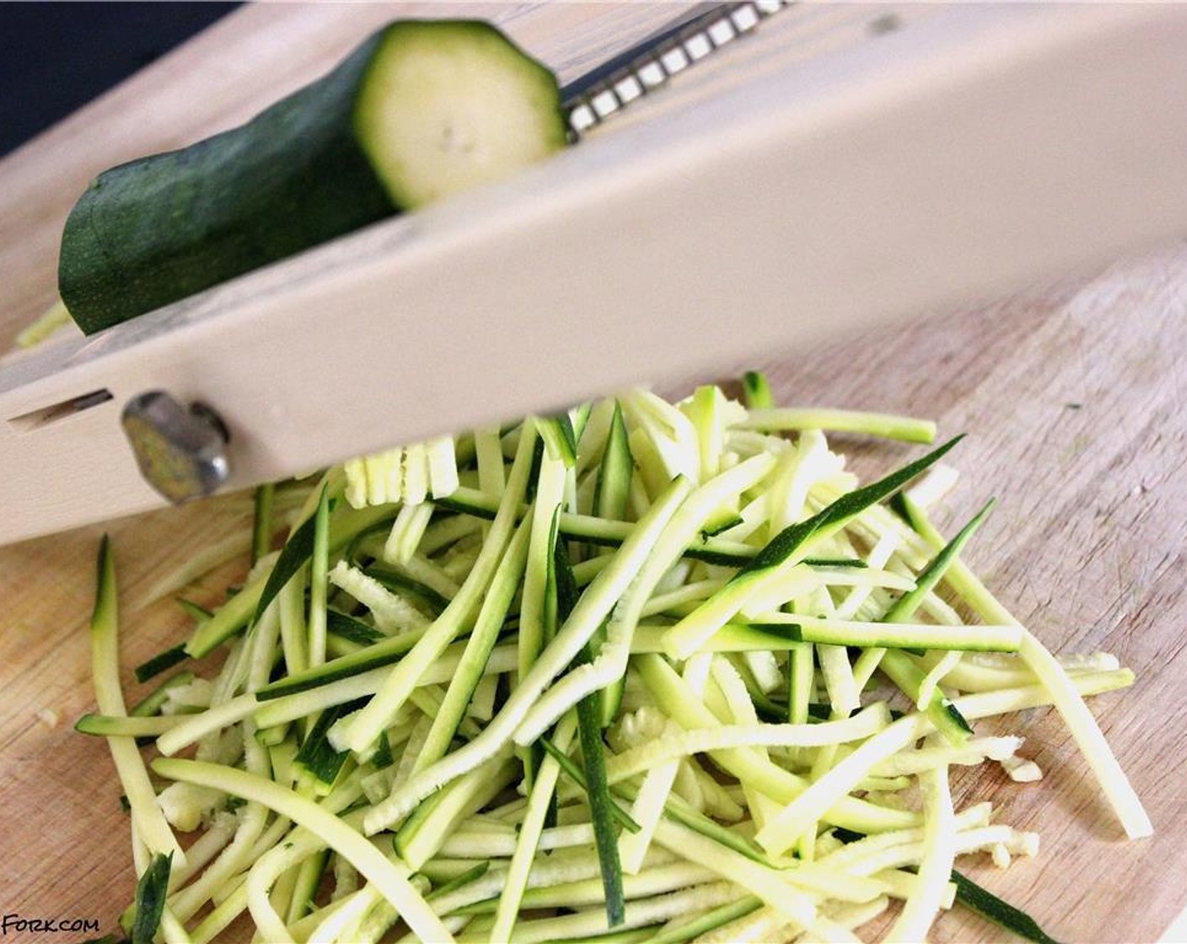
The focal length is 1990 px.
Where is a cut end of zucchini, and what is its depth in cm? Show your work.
Location: (454, 110)
Edges: (355, 120), (559, 96)
Apparent span = √((559 − 355)² + (120 − 96)²) = 205 px
True span ≈ 4.7 cm
Distance from the camera = focal length × true span / apparent span = 1990 × 4.7 / 205 = 45.6 cm
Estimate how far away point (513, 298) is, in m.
0.403
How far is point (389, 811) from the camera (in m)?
0.532
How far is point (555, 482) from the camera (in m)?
0.562
